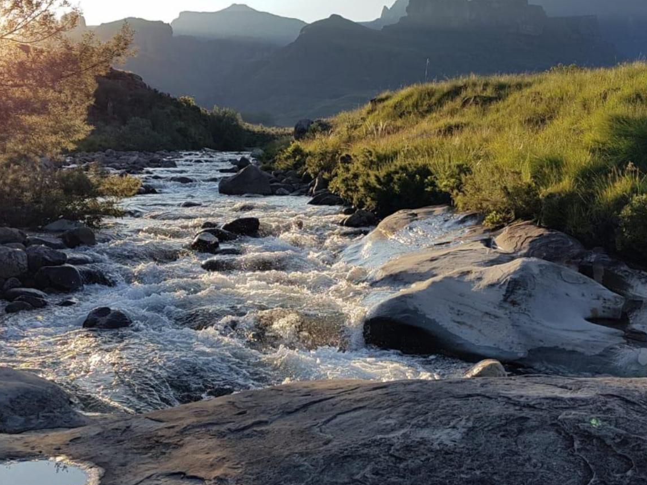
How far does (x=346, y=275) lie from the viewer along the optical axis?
363 inches

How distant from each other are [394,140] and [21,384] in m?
14.1

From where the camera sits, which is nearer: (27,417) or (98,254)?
(27,417)

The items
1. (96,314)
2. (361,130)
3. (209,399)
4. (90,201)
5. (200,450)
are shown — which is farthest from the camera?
(361,130)

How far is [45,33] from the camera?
46.4 feet

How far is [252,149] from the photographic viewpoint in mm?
45150

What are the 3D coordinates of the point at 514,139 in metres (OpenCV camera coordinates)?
(3.70, -2.02, 12.38)

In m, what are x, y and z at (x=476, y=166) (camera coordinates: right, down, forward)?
(2.73, -1.37, 11.38)

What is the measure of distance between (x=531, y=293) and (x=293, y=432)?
13.4 feet

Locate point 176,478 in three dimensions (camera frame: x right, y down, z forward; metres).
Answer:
(-0.70, 1.12, 3.04)

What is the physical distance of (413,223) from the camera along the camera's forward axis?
35.7 ft

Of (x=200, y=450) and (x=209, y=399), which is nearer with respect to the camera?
(x=200, y=450)

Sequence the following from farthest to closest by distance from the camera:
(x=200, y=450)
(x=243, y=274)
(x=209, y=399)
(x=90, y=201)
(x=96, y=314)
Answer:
(x=90, y=201) → (x=243, y=274) → (x=96, y=314) → (x=209, y=399) → (x=200, y=450)

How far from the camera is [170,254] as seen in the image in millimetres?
10702

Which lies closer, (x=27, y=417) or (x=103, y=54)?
(x=27, y=417)

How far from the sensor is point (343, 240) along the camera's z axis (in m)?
11.4

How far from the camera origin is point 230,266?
9895 millimetres

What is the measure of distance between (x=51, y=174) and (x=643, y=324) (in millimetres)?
11403

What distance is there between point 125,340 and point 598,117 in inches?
350

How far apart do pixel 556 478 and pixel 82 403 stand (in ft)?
12.6

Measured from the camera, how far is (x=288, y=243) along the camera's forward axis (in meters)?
11.5

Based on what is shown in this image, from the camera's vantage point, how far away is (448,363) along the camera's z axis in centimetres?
618

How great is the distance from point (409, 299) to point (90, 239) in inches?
261
